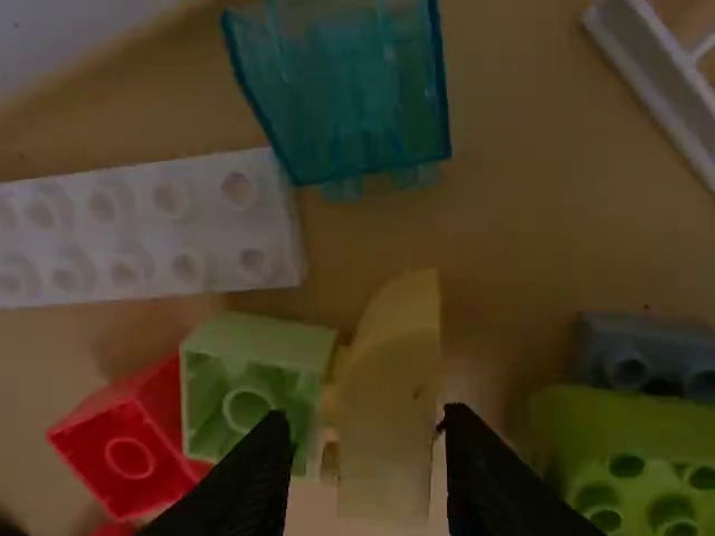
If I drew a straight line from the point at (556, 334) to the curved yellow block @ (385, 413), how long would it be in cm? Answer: 5.2 cm
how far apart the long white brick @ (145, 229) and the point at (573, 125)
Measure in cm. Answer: 10.2 cm
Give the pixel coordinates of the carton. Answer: No carton in this image
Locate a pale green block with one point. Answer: (251, 384)
